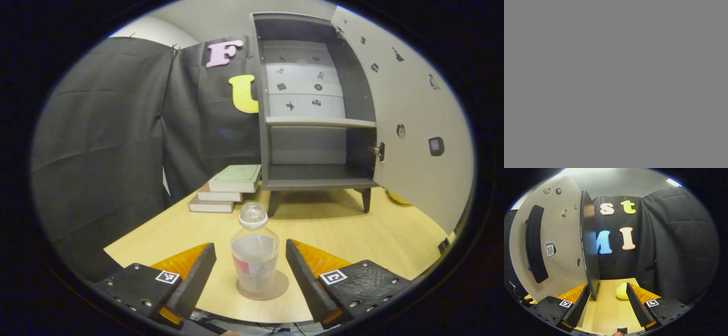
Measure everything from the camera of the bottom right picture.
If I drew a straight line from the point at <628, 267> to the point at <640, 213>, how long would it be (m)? 0.798
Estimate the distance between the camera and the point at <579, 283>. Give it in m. 0.269
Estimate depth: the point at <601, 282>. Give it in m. 0.744
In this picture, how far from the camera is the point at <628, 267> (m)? 0.854
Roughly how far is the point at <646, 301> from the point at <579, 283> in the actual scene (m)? 0.294
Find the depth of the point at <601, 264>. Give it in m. 0.825
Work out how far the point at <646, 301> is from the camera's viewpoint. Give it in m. 0.067
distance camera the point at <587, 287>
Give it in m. 0.123
